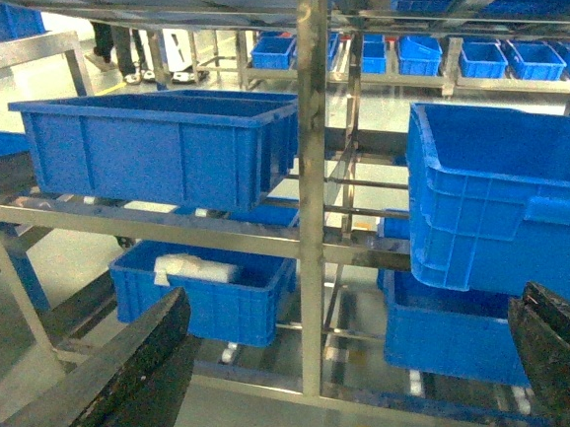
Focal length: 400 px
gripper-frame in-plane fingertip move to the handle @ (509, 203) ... right 20.5 cm and down 15.7 cm
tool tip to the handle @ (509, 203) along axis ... 30.7 cm
